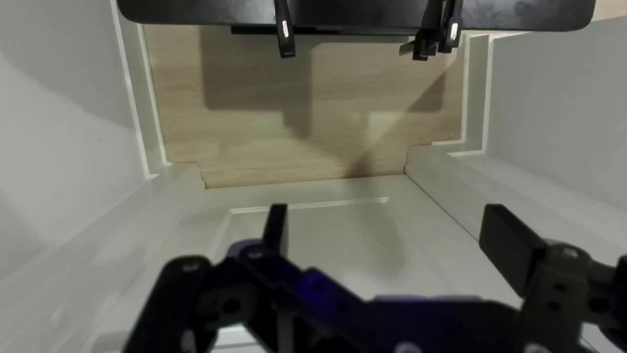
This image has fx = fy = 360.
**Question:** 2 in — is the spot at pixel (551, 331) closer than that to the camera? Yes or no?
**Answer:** No.

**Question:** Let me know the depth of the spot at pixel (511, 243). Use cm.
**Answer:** 13.7 cm.

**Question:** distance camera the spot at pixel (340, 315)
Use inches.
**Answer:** 3.2 in.

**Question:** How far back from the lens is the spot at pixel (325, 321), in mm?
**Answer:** 80 mm.

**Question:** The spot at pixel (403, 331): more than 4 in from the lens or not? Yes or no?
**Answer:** No.

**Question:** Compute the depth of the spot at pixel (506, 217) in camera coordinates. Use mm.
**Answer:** 140 mm.

